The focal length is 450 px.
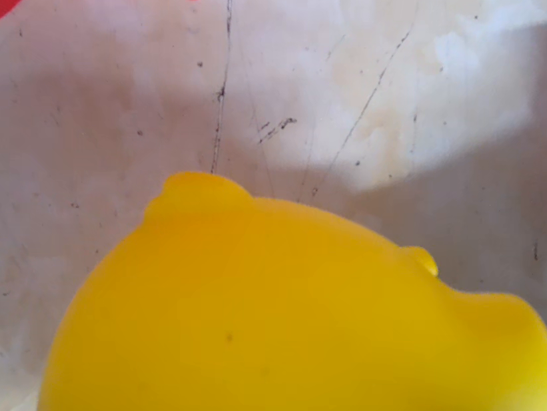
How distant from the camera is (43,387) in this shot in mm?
88

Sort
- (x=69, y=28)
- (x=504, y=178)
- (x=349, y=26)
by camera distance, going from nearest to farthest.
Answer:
(x=69, y=28) < (x=349, y=26) < (x=504, y=178)

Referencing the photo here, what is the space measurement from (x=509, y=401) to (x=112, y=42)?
139 millimetres

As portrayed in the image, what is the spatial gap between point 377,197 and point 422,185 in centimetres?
2.0

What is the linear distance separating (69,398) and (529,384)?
84 millimetres

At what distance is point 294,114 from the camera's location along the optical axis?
0.532 feet

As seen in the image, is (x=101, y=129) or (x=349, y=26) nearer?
(x=101, y=129)

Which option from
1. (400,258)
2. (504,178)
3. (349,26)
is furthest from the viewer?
(504,178)

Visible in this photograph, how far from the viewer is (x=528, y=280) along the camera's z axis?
0.194m

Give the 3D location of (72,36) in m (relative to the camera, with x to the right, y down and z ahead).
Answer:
(-0.064, -0.051, 0.140)

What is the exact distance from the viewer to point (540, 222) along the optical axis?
0.194 metres

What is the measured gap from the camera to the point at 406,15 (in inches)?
6.74

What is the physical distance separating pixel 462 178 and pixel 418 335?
11.5 centimetres

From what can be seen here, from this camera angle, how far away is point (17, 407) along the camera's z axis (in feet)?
0.470

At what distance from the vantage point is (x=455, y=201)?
182mm

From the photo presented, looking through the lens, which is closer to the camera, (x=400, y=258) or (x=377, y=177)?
(x=400, y=258)

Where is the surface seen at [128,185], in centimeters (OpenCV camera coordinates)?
(-4.9, -0.6, 14.8)

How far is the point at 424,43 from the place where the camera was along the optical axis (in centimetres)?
17.4

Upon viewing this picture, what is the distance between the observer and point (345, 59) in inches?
6.53

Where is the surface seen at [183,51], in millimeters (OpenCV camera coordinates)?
(-31, -49, 150)

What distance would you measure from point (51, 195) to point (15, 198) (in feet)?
0.036

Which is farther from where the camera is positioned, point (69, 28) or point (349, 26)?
point (349, 26)
